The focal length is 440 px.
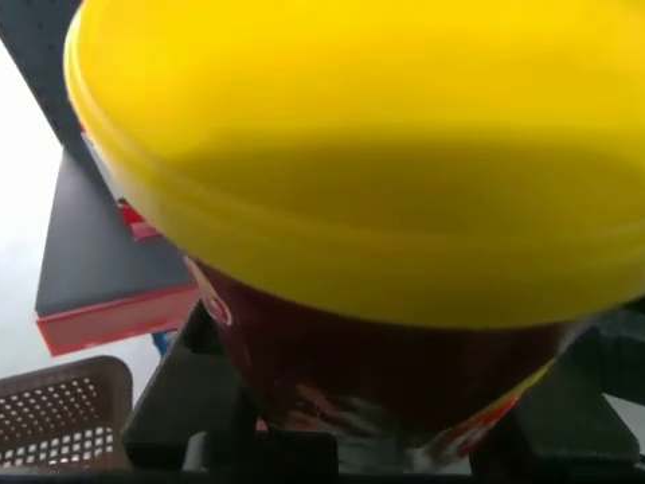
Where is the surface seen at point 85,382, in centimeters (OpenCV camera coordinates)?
(-22.3, 13.3, 40.8)

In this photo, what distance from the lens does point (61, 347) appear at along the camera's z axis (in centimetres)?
40.7

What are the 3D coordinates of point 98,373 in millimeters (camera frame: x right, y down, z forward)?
(-211, 124, 409)

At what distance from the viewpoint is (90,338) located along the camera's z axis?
0.409m

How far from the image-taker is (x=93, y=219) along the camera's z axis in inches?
17.78

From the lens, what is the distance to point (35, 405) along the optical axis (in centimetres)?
40.5

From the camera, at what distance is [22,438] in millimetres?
418

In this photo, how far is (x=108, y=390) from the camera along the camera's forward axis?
0.412 metres

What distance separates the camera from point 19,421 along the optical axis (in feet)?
1.338

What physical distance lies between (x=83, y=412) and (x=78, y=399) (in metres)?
0.016

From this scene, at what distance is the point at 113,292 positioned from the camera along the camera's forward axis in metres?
0.399

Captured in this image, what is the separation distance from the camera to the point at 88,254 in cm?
42.4

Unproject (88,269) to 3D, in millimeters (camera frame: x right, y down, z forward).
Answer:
(-221, 26, 412)
